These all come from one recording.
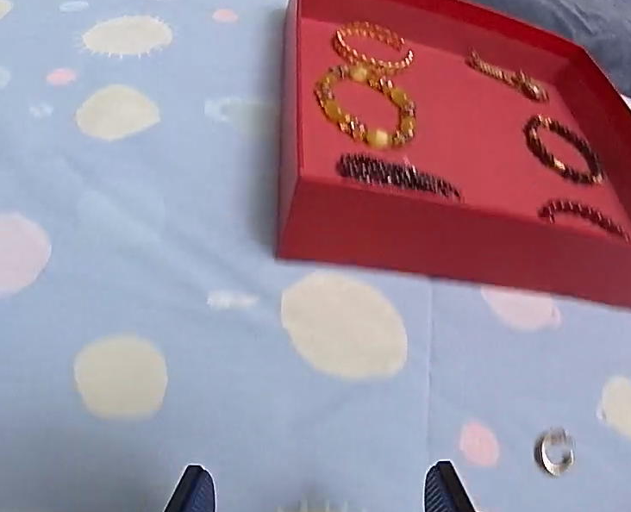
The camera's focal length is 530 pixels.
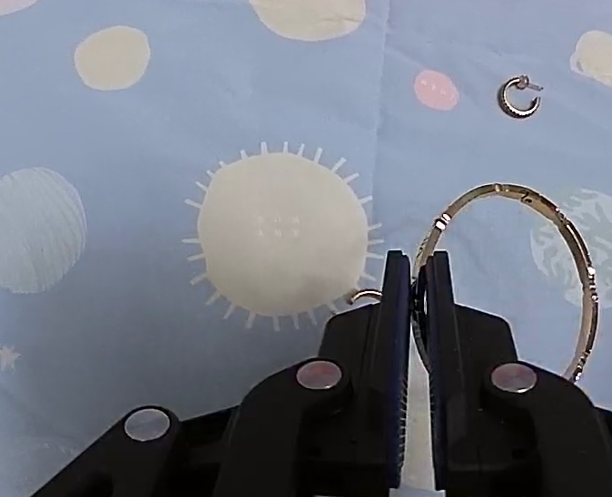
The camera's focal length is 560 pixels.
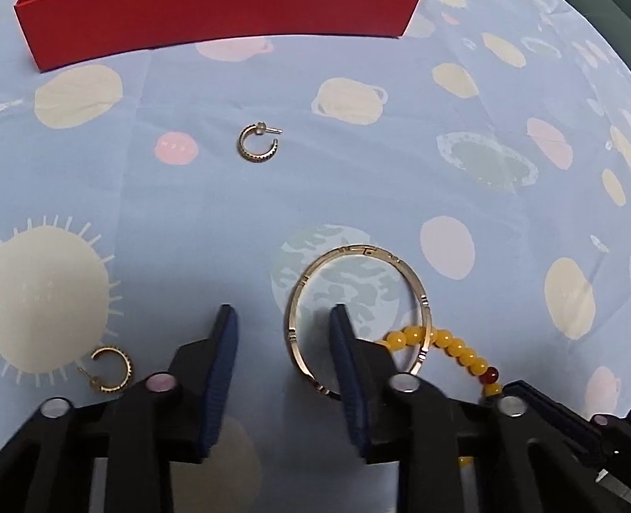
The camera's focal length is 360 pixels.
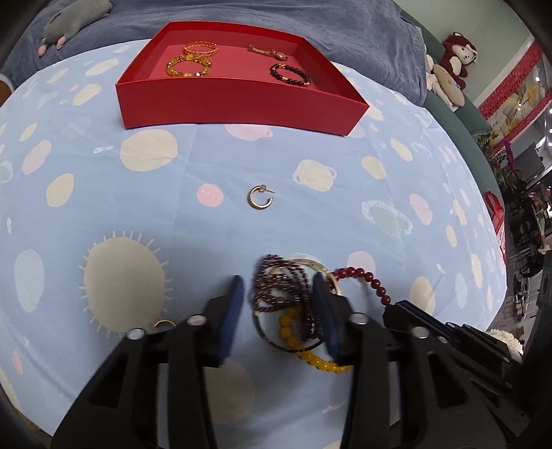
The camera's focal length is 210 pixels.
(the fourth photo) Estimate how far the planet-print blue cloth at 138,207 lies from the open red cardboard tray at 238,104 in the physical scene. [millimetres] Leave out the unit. 115
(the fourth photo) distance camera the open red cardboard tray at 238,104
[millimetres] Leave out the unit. 158
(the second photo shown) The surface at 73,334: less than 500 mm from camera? yes
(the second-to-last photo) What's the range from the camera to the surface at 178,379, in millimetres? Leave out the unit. 80
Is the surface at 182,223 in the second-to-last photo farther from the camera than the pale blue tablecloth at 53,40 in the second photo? no
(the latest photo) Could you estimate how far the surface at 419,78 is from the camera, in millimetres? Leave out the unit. 819
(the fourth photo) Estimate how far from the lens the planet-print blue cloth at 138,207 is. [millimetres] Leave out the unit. 122
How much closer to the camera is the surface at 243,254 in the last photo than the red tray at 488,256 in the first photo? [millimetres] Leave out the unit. 88
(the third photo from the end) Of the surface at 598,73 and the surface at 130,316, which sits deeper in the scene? surface at 598,73
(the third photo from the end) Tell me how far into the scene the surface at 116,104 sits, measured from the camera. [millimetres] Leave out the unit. 209
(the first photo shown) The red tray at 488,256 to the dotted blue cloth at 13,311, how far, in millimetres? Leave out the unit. 195
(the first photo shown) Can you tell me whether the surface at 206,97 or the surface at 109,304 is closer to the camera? surface at 109,304
